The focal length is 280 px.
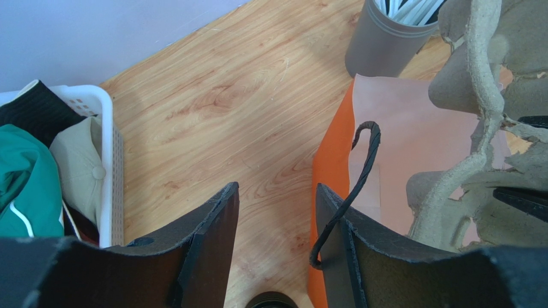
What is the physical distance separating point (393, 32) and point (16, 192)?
0.481 m

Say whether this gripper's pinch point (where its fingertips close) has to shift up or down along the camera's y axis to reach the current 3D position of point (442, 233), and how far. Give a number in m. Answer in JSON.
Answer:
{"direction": "down", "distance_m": 0.027}

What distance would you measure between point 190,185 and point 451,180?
1.349 feet

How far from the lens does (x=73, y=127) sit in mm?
352

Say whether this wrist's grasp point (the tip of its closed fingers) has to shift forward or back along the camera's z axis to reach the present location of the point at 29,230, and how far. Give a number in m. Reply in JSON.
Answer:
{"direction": "forward", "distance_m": 0.135}

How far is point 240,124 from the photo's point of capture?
482mm

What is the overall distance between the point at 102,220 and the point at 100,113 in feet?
0.538

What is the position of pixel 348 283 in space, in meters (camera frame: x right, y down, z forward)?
(0.020, 0.036, 0.078)

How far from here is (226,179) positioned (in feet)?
1.506

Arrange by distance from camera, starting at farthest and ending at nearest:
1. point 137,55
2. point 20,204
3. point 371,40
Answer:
point 137,55
point 371,40
point 20,204

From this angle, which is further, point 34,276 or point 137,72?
point 137,72

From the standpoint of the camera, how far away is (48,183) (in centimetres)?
29.5

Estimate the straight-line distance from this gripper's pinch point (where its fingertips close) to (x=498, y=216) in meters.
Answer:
0.126

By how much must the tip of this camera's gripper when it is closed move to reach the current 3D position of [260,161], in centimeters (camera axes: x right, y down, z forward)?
(-2.9, -1.1, 31.7)

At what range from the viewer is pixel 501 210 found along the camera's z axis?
5.96 inches

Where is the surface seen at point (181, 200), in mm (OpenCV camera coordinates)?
(-156, 71, 451)

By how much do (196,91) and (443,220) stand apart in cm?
44.4

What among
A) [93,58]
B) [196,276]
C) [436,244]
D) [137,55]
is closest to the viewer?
[196,276]

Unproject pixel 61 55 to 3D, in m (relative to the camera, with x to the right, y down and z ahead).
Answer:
(-0.331, -0.155, 0.420)

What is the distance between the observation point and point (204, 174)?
1.512 feet

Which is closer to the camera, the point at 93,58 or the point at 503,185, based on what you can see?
the point at 503,185

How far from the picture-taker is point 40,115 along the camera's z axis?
0.363 metres

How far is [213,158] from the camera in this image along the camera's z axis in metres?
0.468

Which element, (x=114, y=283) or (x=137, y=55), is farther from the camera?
(x=137, y=55)

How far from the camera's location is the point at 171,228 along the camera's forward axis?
0.085 meters

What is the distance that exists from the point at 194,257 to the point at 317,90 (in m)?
0.460

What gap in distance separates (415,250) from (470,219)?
129mm
